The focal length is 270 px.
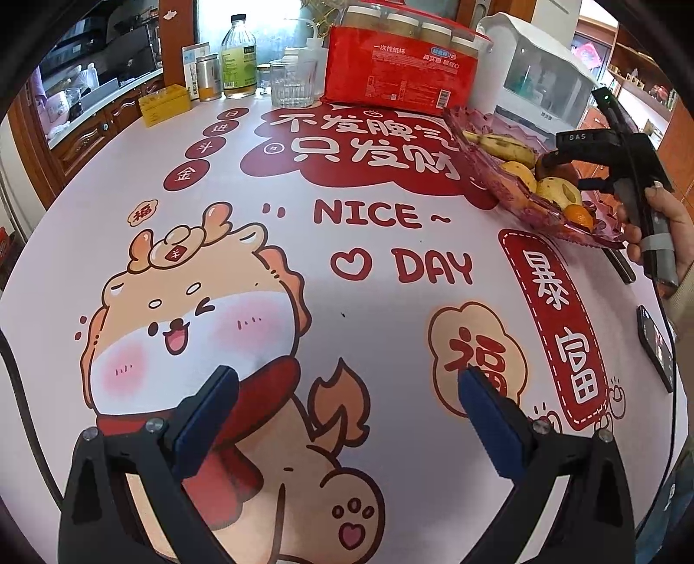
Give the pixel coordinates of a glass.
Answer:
(293, 86)

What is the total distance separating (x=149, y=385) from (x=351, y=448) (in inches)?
4.96

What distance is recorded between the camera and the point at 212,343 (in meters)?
0.15

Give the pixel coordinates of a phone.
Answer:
[657,343]

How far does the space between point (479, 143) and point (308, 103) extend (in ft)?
0.99

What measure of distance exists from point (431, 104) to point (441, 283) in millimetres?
415

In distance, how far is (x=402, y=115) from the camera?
0.40 m

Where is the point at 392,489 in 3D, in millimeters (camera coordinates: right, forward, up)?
(25, 113, -104)

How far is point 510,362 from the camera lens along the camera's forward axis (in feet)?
0.52

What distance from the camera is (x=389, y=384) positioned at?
146 mm

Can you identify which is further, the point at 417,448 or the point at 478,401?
the point at 417,448

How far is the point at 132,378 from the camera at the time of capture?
124 mm

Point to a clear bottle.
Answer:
(240, 55)

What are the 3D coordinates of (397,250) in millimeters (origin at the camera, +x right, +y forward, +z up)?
(40, 202, 33)

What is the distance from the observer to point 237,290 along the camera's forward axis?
6.61 inches

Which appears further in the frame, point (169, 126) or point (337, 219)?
point (169, 126)

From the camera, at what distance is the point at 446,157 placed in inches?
12.37

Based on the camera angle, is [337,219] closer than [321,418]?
No

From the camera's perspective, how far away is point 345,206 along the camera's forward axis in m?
0.22

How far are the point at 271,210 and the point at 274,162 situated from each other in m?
0.09
